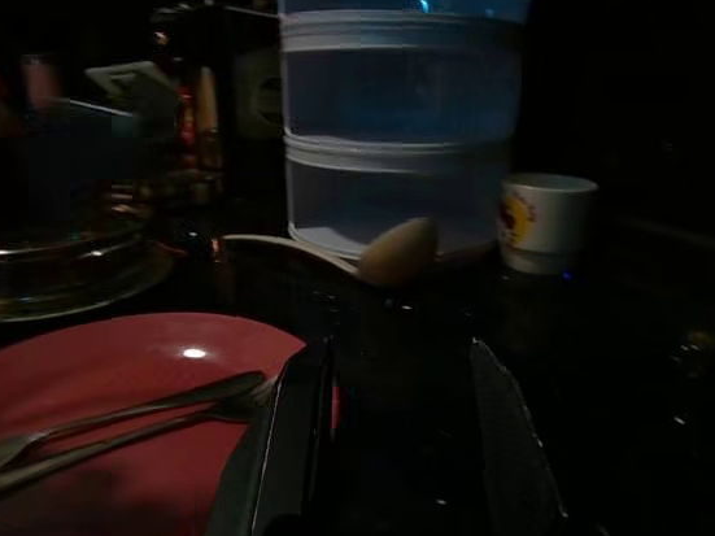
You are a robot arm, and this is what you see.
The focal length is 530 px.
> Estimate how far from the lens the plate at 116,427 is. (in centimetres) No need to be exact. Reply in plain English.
Looks like 28 centimetres.
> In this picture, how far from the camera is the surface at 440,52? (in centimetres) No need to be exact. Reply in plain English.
Around 46 centimetres.
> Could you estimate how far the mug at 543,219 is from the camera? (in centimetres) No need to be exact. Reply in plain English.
I'd estimate 47 centimetres.
